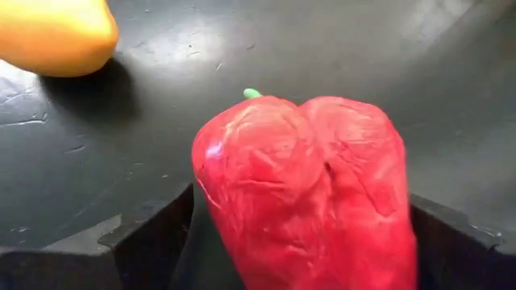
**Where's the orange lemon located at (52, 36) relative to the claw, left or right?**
left

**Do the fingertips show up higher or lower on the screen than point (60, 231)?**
higher

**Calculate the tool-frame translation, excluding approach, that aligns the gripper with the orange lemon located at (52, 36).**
left: 10.3 cm; up: 6.3 cm

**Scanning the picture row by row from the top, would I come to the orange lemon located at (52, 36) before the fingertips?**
yes

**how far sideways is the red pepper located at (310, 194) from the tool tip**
right: 0.4 cm

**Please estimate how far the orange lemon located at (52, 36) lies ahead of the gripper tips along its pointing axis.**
approximately 2.9 cm

